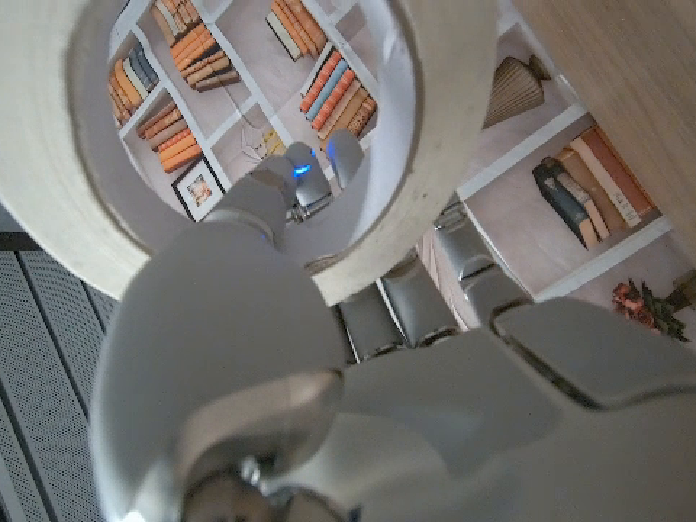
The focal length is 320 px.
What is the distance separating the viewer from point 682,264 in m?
0.42

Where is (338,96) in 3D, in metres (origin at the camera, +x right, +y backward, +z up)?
(-0.017, -0.527, 0.242)

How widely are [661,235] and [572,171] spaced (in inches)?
4.91

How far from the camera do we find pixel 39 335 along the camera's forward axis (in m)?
1.02

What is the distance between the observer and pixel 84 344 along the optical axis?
1.12 metres

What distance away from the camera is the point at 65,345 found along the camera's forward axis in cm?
107.5

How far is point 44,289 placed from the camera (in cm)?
110.2

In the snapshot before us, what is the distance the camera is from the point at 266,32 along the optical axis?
1.864 ft

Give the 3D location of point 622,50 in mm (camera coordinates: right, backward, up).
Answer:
(278, -360, 197)

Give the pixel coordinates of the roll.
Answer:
(12, 189)

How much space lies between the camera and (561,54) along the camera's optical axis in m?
0.43

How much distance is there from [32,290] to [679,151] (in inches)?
64.73

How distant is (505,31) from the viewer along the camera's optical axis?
1.549 feet

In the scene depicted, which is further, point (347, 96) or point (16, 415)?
point (16, 415)

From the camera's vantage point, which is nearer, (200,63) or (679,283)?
(679,283)

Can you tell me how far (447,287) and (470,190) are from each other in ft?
0.42

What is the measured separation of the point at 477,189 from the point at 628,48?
0.602 ft

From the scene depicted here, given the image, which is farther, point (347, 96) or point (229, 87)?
point (229, 87)
